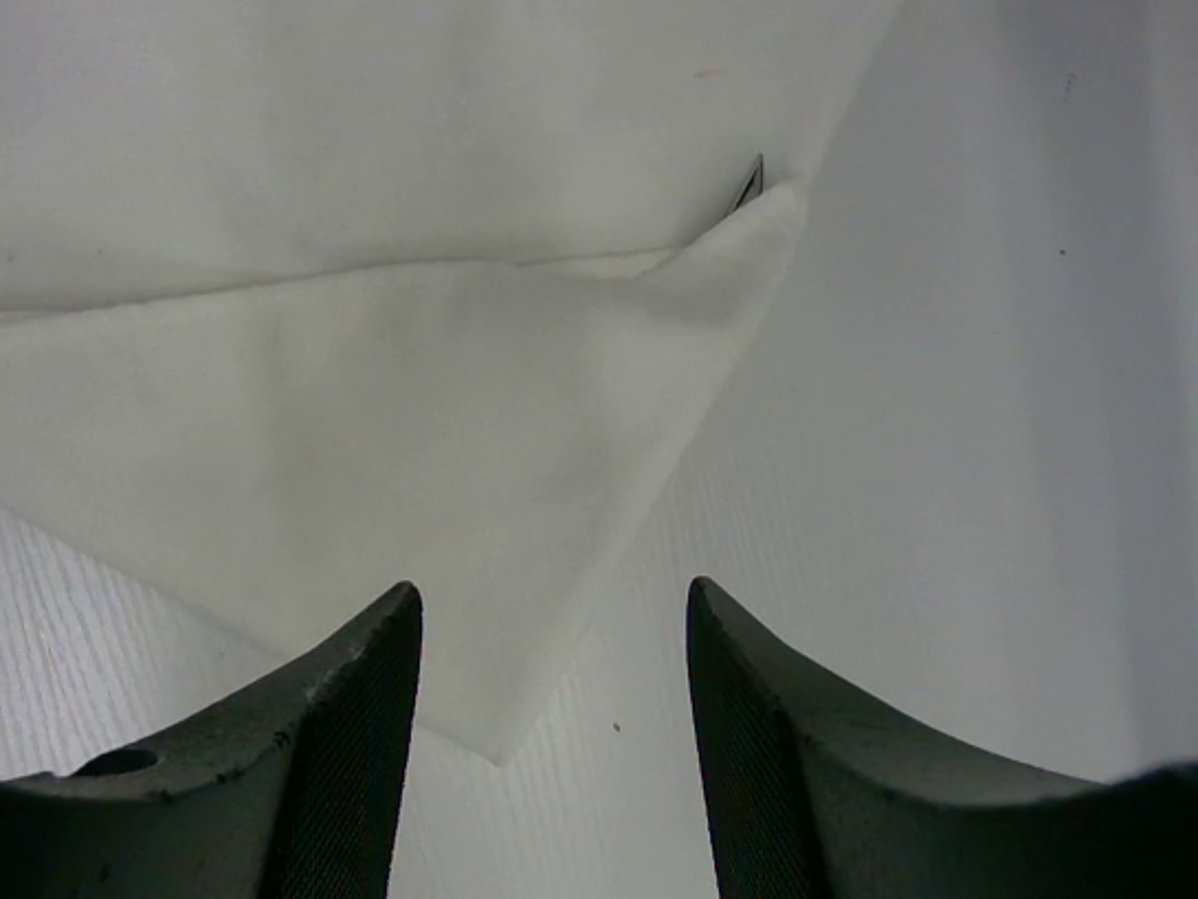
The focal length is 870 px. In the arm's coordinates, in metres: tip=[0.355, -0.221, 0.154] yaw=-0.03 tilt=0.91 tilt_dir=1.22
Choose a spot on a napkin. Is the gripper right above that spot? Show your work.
Napkin: pixel (392, 440)
Where the gripper would land: (392, 533)
Gap right in the picture ≈ 0.000 m
Gap up in the picture ≈ 0.030 m
Picture right, in the arm's axes = (cos(yaw), sin(yaw)) = (cos(-0.03), sin(-0.03)) = (1.000, -0.030)
Picture up, in the arm's axes = (-sin(yaw), cos(yaw)) = (0.030, 1.000)
Move = gap right · picture right + gap up · picture up = 0.000 · (1.000, -0.030) + 0.030 · (0.030, 1.000) = (0.001, 0.030) m
Goal = tip + move = (0.355, -0.221) + (0.001, 0.030) = (0.356, -0.191) m
Distance to move = √(0.001² + 0.030²) = 0.030 m
Lined up (within 0.02 m)? 0.030 ≥ 0.02, so no
